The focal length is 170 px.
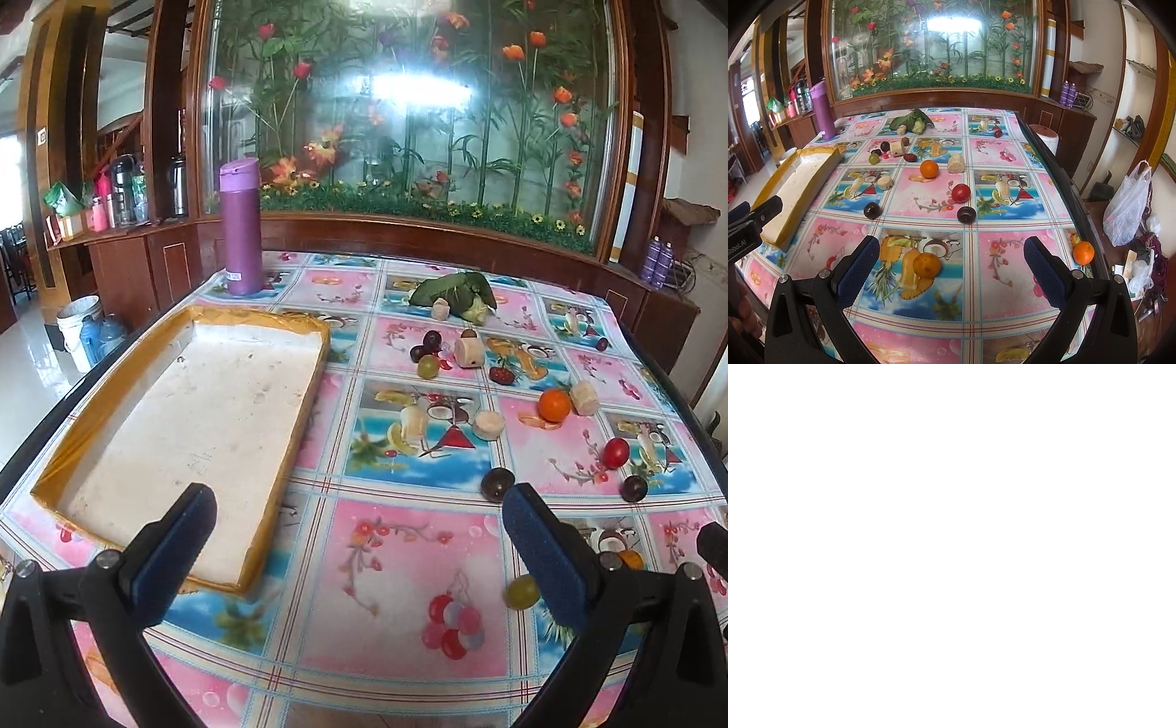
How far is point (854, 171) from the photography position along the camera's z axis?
346 millimetres

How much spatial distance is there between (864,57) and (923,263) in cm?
157.0

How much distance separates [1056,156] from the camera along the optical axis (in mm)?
1318

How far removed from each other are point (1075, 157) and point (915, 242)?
1.680 metres

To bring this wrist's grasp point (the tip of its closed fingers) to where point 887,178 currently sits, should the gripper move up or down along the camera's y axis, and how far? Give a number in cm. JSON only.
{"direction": "up", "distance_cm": 5.3}

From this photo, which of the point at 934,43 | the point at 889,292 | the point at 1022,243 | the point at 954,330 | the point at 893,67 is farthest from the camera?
the point at 893,67

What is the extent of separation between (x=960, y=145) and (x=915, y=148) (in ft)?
0.375

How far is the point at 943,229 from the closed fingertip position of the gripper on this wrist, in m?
0.117

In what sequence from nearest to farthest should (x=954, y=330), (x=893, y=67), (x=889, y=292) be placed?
1. (x=954, y=330)
2. (x=889, y=292)
3. (x=893, y=67)

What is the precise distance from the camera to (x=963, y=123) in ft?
1.732

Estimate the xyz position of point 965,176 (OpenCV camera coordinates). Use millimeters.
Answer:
(29, -20, 334)

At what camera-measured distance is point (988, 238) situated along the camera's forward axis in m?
0.231

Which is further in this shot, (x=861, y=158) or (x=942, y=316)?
(x=861, y=158)

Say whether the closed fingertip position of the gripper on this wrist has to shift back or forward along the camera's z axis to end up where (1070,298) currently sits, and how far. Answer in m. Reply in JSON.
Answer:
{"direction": "back", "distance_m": 0.084}

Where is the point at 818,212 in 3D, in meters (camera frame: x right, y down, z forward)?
(-0.253, 0.050, 0.255)

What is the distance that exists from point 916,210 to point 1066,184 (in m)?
0.309

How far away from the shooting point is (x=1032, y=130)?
0.515 m

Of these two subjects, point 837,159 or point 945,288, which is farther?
point 837,159

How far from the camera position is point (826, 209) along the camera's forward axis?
0.864ft

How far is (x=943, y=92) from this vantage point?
3.822ft

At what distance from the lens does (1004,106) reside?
122.4 cm

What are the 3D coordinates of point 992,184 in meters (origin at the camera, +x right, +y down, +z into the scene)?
(0.079, -0.005, 0.316)

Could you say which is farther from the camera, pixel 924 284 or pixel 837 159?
pixel 837 159

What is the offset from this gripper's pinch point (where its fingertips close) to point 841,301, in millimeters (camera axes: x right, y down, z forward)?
(-50, 15, -77)

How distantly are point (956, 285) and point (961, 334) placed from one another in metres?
0.061

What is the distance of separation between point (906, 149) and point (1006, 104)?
1124 mm

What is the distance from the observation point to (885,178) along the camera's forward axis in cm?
30.4
